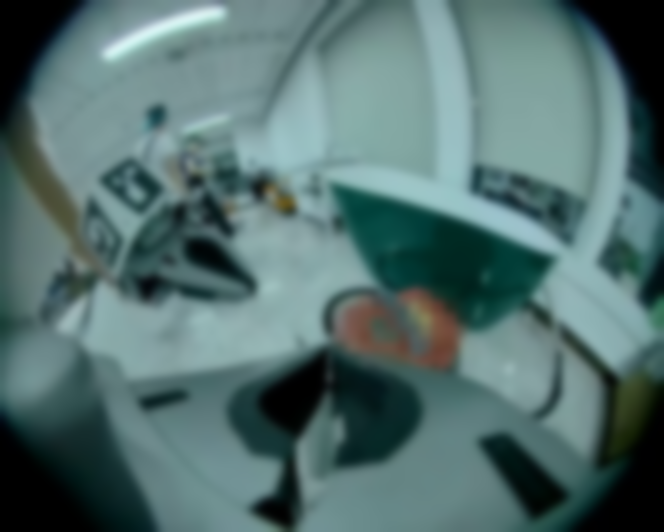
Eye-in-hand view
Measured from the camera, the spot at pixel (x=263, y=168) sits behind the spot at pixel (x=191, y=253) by 4.25 m.
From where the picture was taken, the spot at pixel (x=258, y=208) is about 3.76 m away.
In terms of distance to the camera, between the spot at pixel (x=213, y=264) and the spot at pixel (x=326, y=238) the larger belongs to the spot at pixel (x=326, y=238).
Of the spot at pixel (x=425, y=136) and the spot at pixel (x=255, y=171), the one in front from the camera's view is the spot at pixel (x=425, y=136).
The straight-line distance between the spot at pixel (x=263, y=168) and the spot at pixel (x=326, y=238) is 4.57 m.
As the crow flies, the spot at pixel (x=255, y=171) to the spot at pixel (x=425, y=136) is 4.99 m.
